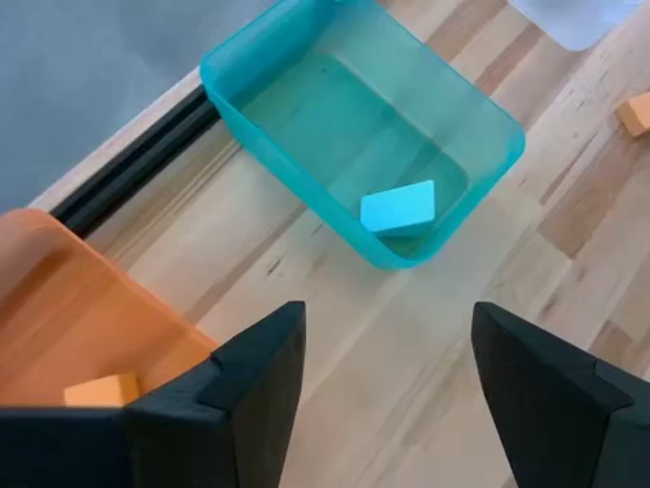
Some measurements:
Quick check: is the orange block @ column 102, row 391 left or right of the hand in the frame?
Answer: left
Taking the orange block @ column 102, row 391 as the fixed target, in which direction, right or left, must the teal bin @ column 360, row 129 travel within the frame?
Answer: left
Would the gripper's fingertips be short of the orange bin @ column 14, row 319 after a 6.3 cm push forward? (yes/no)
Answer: Yes
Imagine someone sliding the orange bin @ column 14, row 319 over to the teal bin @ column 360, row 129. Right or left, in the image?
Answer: right
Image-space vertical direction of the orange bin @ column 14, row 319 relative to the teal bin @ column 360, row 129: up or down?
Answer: down
